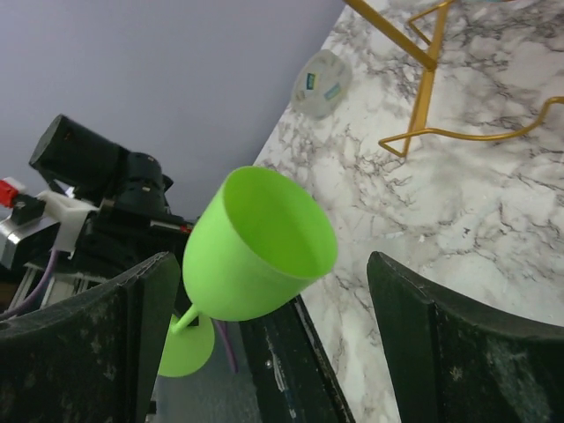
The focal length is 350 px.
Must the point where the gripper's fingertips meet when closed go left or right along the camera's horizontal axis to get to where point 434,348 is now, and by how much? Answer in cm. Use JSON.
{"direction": "right", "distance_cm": 4.1}

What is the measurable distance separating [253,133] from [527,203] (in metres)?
0.61

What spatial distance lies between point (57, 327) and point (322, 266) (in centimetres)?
15.7

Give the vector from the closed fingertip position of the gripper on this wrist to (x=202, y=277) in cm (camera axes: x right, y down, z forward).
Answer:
(-4.2, 1.7, 5.1)

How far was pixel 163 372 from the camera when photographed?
0.27 m

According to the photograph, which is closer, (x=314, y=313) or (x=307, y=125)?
(x=314, y=313)

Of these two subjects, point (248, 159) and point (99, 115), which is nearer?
point (99, 115)

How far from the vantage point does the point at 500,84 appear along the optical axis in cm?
32.9

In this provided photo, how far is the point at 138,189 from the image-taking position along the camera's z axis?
35.2cm

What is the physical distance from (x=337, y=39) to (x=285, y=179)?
51.6 centimetres

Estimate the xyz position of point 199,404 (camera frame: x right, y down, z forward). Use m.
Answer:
(-0.156, 0.349, 0.629)

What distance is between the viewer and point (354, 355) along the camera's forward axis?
0.37m

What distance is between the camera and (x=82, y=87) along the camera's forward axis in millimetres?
657

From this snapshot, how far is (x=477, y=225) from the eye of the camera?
30.4 cm

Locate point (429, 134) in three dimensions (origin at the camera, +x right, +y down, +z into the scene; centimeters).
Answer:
(16.1, -8.9, 38.3)

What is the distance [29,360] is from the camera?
62 millimetres

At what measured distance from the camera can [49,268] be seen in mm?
311

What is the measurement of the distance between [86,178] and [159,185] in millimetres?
71

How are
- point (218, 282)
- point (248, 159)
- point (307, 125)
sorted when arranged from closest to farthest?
point (218, 282) < point (307, 125) < point (248, 159)

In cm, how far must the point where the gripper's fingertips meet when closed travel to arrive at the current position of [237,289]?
5.0

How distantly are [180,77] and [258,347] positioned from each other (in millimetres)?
537

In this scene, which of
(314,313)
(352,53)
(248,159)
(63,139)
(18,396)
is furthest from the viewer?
(248,159)

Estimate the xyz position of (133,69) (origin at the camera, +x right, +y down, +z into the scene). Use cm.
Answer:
(-29.4, -28.1, 66.5)

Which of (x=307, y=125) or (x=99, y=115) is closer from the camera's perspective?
(x=307, y=125)

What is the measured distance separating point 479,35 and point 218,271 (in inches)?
14.95

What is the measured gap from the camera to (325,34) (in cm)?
72.4

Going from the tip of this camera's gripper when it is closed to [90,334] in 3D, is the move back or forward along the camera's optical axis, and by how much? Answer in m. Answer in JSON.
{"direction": "back", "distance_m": 0.067}
